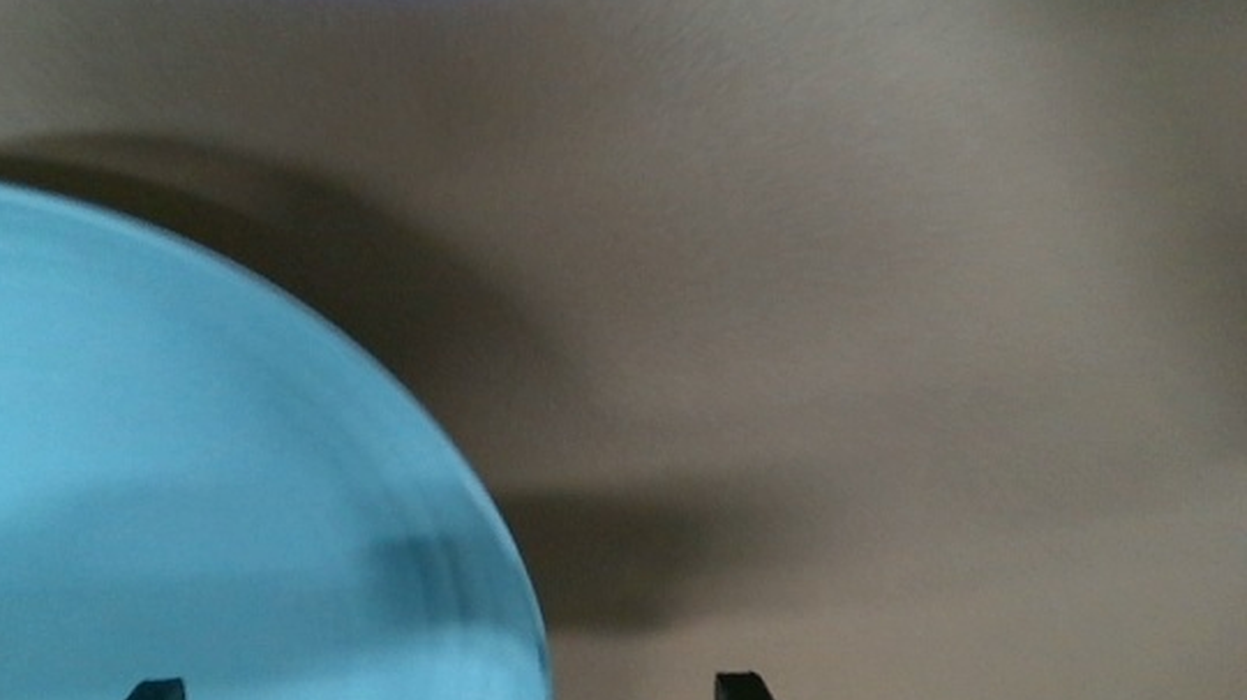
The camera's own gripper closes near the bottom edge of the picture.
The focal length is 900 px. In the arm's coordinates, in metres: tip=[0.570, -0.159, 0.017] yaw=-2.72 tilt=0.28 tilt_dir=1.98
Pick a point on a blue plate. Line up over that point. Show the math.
Blue plate: pixel (79, 463)
Where the gripper would land: (460, 618)
Offset right in the picture ≈ -0.072 m
Offset up in the picture ≈ 0.035 m
Picture right, in the arm's axes = (cos(yaw), sin(yaw)) = (cos(-2.72), sin(-2.72)) = (-0.912, -0.409)
Picture up, in the arm's axes = (-sin(yaw), cos(yaw)) = (0.409, -0.912)
Move = offset right × picture right + offset up × picture up = -0.072 × (-0.912, -0.409) + 0.035 × (0.409, -0.912) = (0.080, -0.002) m
New position = tip + move = (0.570, -0.159) + (0.080, -0.002) = (0.650, -0.161) m
Length of the move = √(0.080² + (-0.002)²) = 0.080 m
Already lined up (within 0.02 m)? 0.080 ≥ 0.02, so no
